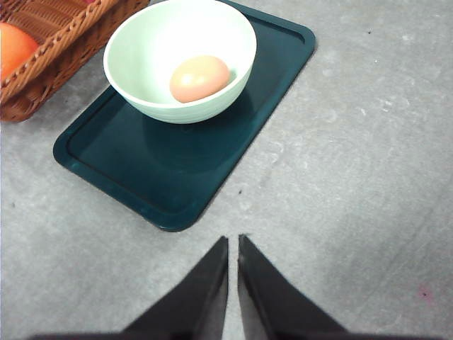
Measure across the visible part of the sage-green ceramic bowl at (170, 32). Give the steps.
True span: about 12.8 cm
Edges: (103, 61), (253, 61)
Apparent span = 253 - 103 = 150 px
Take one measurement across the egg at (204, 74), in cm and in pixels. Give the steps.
True span: about 5.7 cm
Edges: (169, 89), (227, 66)
Apparent span = sqrt((227 - 169)^2 + (89 - 66)^2) = 62 px
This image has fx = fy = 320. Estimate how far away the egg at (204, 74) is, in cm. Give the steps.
Depth = focal length * true span / apparent span = 320 * 5.7 / 62 = 29.4 cm
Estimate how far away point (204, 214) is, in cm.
27.4
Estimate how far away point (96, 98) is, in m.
0.34
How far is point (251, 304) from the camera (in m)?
0.09
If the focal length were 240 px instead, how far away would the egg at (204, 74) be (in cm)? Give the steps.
Depth = focal length * true span / apparent span = 240 * 5.7 / 62 = 22.1 cm
